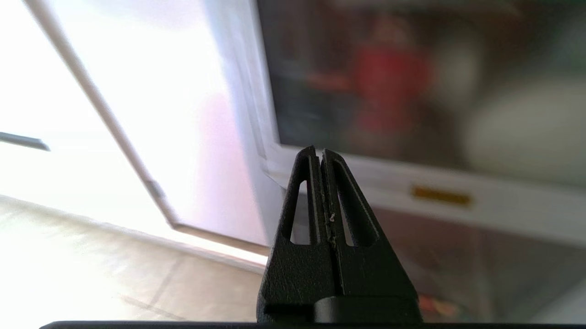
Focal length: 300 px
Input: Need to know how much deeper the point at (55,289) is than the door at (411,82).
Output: 42 inches
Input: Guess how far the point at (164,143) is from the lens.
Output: 40 inches
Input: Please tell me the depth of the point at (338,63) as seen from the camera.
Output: 15 inches
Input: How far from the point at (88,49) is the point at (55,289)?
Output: 49 inches
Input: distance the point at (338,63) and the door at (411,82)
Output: 4 inches
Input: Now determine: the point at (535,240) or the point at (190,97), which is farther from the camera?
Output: the point at (190,97)
